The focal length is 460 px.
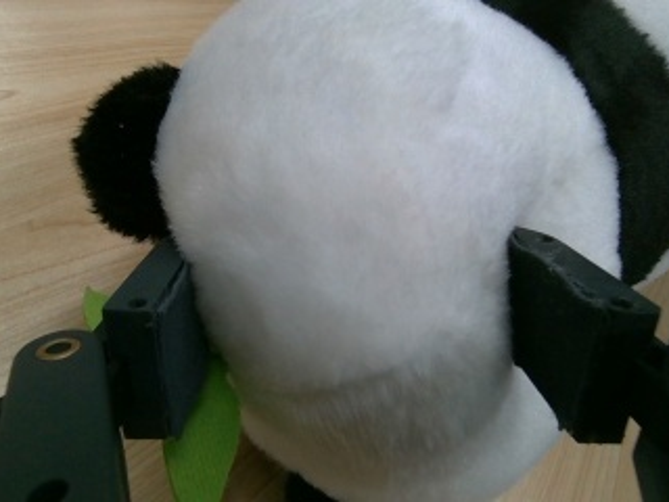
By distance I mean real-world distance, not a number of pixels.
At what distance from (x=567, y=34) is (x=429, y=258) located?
67mm

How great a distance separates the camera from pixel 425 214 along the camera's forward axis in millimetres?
83

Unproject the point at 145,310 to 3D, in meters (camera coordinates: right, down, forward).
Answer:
(-0.029, 0.009, 0.067)

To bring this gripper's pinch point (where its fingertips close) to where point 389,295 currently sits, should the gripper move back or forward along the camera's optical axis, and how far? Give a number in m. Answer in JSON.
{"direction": "back", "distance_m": 0.030}

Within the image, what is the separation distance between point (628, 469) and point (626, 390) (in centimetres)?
18.6

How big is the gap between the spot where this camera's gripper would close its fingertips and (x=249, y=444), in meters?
0.068

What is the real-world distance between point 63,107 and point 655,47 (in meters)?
0.188

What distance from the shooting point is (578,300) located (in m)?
0.071

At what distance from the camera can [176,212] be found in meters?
0.090

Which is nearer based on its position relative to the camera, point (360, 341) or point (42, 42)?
point (360, 341)

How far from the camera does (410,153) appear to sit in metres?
0.083

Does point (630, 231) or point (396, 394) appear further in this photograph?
point (630, 231)

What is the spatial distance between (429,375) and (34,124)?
0.540ft

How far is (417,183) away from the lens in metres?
0.083

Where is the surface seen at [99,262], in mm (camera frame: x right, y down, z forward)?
(-77, 4, 144)

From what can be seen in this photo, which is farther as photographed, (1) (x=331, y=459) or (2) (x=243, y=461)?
(2) (x=243, y=461)

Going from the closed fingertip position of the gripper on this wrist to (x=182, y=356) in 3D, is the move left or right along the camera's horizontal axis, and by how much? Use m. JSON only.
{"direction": "left", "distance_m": 0.030}

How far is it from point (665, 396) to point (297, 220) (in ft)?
0.195

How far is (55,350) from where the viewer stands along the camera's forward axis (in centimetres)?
6.7

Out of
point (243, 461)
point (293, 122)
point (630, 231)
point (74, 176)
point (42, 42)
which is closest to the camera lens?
point (293, 122)

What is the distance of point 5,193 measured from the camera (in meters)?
0.141

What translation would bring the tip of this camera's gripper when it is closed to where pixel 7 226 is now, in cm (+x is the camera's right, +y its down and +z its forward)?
(-10.6, -1.0, 2.4)

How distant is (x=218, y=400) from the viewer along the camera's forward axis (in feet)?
0.295

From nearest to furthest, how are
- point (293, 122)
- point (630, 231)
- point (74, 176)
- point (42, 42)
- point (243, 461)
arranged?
1. point (293, 122)
2. point (630, 231)
3. point (243, 461)
4. point (74, 176)
5. point (42, 42)

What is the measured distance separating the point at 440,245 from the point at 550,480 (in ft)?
0.507

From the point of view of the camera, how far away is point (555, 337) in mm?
77

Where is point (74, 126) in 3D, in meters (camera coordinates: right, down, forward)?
(-0.100, -0.048, 0.169)
